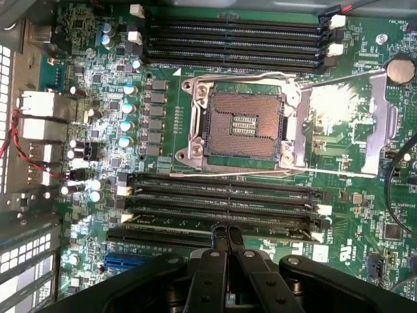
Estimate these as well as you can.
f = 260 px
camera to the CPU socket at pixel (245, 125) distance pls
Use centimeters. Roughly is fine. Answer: 20 cm
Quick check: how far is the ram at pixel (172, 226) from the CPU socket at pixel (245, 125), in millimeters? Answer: 94 mm
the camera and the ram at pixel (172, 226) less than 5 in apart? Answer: no
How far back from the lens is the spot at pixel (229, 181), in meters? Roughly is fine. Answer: 0.20 m
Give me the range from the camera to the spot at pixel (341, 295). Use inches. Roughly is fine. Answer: 3 in
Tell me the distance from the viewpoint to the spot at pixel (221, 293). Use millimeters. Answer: 78 mm
